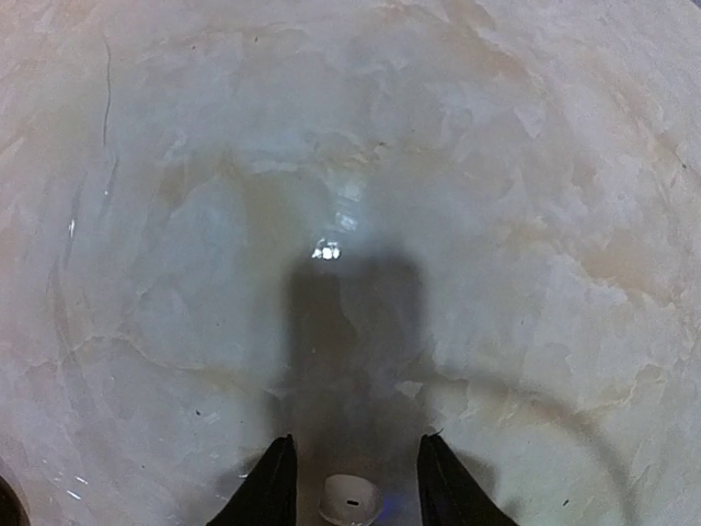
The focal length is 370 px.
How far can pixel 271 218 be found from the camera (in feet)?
0.329

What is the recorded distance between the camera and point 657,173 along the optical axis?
0.106 meters

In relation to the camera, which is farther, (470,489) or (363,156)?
(363,156)

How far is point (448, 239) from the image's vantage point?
10.1cm

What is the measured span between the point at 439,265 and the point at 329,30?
0.083 meters

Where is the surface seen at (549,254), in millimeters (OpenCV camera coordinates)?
(59, -2, 102)

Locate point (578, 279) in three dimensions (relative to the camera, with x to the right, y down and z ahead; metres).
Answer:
(0.071, 0.006, 0.102)

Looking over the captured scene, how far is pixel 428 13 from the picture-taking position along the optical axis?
107 millimetres

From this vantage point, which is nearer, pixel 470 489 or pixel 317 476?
pixel 470 489

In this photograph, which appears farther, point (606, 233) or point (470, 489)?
point (606, 233)

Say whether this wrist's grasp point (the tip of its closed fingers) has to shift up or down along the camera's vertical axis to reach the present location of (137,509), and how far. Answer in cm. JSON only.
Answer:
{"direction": "down", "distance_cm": 3.0}

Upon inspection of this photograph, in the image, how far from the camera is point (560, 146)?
0.105m

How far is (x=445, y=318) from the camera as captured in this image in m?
0.100

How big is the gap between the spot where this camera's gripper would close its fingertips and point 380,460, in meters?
0.008

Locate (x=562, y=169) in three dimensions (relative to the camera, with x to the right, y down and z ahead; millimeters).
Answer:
(67, -30, 104)

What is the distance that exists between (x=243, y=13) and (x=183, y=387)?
12.2 cm

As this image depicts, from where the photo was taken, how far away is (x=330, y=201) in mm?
101

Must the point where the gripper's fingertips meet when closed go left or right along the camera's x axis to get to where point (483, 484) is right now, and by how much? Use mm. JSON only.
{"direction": "right", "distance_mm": 39}

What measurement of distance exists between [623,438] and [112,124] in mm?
208

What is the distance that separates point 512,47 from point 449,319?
0.095 meters

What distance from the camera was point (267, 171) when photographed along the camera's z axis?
10.1cm

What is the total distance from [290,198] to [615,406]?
12.6 cm

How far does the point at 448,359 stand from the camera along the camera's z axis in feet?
0.324

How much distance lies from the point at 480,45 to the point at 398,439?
12.7cm

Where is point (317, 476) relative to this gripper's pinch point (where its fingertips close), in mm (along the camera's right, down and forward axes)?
(-11, 9, 2)
